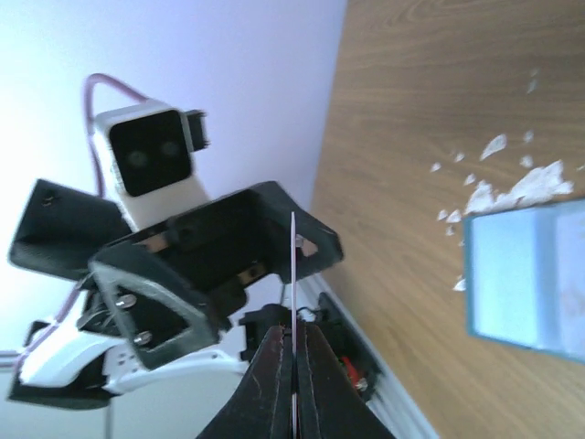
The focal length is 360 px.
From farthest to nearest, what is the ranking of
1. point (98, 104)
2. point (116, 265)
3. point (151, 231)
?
point (98, 104) > point (151, 231) > point (116, 265)

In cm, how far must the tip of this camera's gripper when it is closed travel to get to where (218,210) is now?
12.8

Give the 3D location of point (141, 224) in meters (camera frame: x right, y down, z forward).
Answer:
(-0.085, 0.002, 0.198)

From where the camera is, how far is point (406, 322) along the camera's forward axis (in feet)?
1.315

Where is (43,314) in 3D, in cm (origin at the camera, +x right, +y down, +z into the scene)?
(-49.0, 18.2, 69.2)

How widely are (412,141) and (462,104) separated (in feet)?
0.256

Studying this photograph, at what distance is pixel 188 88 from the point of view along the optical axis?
0.647m

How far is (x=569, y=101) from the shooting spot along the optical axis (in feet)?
0.805

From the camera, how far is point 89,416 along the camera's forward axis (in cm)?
88.0

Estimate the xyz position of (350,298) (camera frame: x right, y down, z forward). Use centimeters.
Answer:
(8.4, 11.6, 53.3)

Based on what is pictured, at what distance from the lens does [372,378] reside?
44.8cm

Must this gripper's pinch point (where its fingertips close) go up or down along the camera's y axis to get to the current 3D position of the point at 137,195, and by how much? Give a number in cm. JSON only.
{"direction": "up", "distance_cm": 4.7}

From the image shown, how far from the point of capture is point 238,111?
682 mm

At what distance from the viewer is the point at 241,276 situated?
0.742 ft

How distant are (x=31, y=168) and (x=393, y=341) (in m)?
0.650

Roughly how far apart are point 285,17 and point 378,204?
0.410 metres

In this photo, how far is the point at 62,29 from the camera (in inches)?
22.38

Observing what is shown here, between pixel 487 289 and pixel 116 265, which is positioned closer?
pixel 116 265

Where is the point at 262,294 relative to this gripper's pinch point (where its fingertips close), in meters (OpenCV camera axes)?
(-0.072, 0.138, 0.732)

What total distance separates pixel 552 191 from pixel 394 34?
31.7 cm

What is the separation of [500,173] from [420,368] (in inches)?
8.33

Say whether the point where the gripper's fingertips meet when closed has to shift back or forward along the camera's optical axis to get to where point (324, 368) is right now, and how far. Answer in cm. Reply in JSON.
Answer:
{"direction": "back", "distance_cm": 2.8}

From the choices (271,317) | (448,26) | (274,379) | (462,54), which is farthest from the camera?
(271,317)

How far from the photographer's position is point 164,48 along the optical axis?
61.7cm

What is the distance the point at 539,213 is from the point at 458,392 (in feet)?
0.582

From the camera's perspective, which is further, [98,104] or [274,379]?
[98,104]

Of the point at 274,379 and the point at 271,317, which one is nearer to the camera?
the point at 274,379
